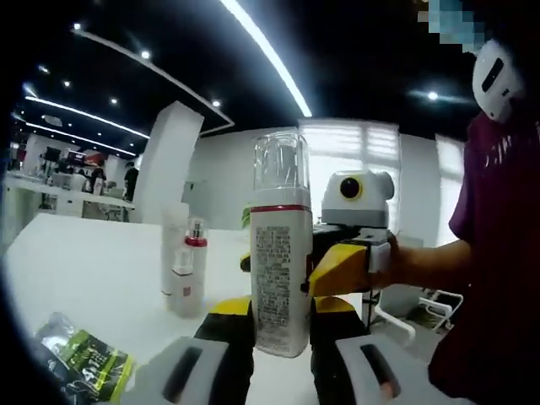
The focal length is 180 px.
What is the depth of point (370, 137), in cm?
227.7
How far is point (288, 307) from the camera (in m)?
0.081
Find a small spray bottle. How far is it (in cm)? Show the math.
Location: (282, 224)
Endpoints: (251, 244), (311, 244)
Apparent size = 311 - 251 = 60 px
Real size ≈ 3.1 cm
Depth = focal length × real size / apparent size = 180 × 3.1 / 60 = 9.3 cm
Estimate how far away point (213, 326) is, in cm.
7.0
